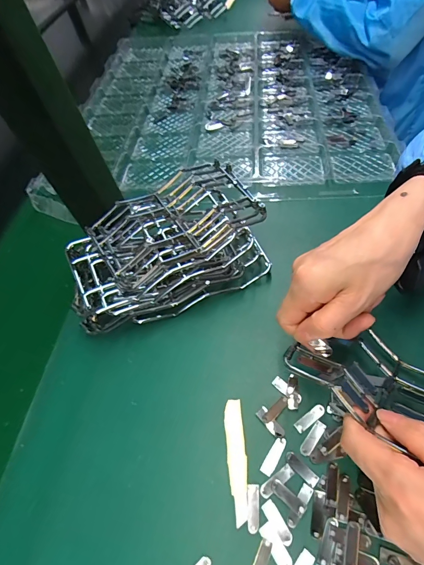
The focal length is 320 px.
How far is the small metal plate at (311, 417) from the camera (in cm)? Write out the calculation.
Endpoints: (296, 430), (323, 406)
Real size ≈ 2.9 cm
Size in the image = √((323 − 296)² + (430 − 406)²) = 36 px
Distance = focal length × real size / size in the image = 320 × 2.9 / 36 = 25.8 cm
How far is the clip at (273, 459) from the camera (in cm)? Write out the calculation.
Endpoints: (284, 437), (264, 474)
Real size ≈ 3.2 cm
Size in the image = √((284 − 264)² + (474 − 437)²) = 42 px
Distance = focal length × real size / size in the image = 320 × 3.2 / 42 = 24.4 cm
